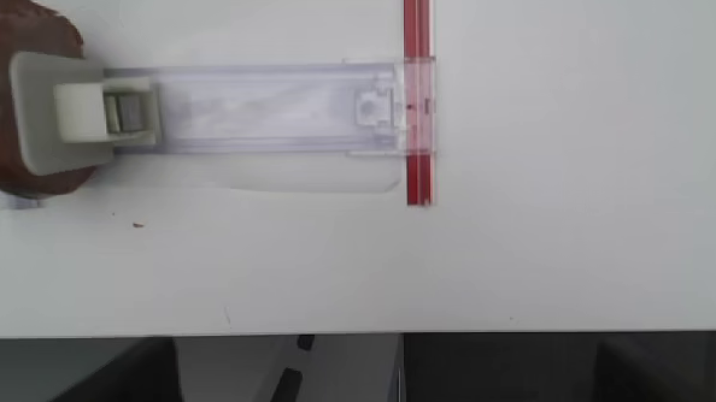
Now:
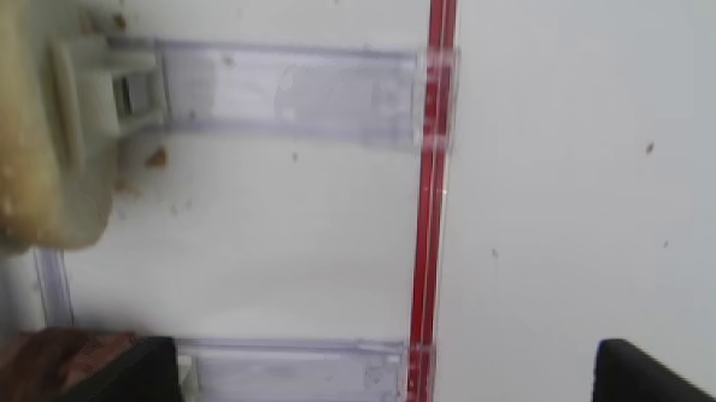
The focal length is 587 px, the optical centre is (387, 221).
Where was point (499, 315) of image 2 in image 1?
[507, 19]
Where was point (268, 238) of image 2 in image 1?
out of view
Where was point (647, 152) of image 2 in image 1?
out of view
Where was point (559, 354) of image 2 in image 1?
[583, 67]
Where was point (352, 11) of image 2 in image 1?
out of view
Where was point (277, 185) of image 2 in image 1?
out of view
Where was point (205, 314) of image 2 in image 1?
[165, 39]
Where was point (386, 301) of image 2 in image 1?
[373, 8]
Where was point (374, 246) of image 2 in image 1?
out of view
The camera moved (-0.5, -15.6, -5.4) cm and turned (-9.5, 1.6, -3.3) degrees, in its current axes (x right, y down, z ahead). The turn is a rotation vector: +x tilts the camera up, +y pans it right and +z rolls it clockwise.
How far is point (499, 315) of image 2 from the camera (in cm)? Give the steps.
Same point in image 1: (507, 19)
Lens distortion: small
Without the rotation = (507, 19) rotated by (9.5, -1.6, 3.3) degrees = (513, -88)
Shift in y = -88 - 315 = -403 px
Pixels from centre = -88 - 221 = -309 px
Depth = (focal length · move down - pixels from centre · move ahead) / shift = (587 · (-15.6) - (-309) · (-5.4)) / (-403) = (-9157.2 - 1668.6) / (-403) = -10825.8 / (-403) = 26.9 cm
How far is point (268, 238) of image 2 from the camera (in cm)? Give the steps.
Same point in image 1: out of view, so can't triangulate
Depth by eye ≈ 25.6 cm
